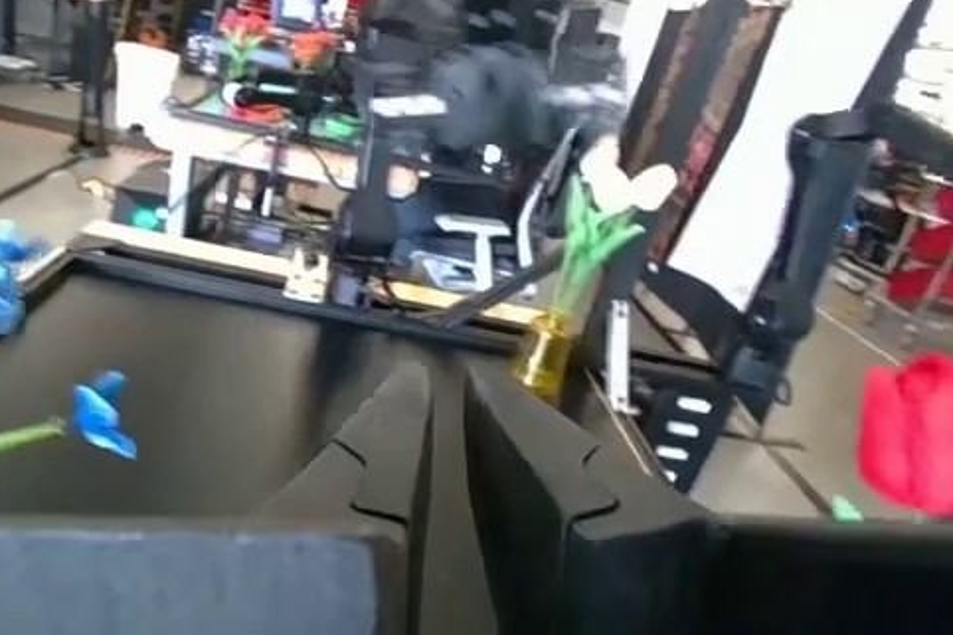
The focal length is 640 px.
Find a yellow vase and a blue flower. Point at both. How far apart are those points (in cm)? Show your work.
Yellow vase: pixel (540, 361), depth ≈ 80.5 cm
Blue flower: pixel (97, 420), depth ≈ 20.6 cm
Offset in the image plane ≈ 28.4 cm
Depth offset = 80.5 − 20.6 = 59.9 cm
Straight-line distance = √(offset in the image plane² + depth offset²) = √(28.4² + 59.9²) = 66.3 cm
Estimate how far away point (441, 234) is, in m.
2.347
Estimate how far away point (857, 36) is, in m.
2.379
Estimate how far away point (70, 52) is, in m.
4.946
